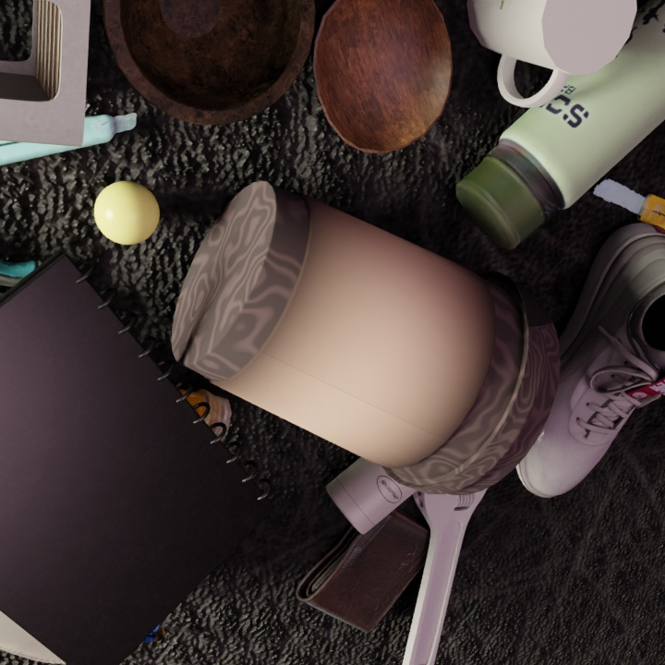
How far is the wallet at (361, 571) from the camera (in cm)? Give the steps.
Opposite edges: (406, 515), (328, 615)
Real size ≈ 11.8 cm
Size in pixels = √((406 − 328)² + (615 − 515)²) = 127 px
Focal length ≈ 850 px
Depth = focal length × real size ÷ size in pixels = 850 × 11.8 ÷ 127 = 79.0 cm
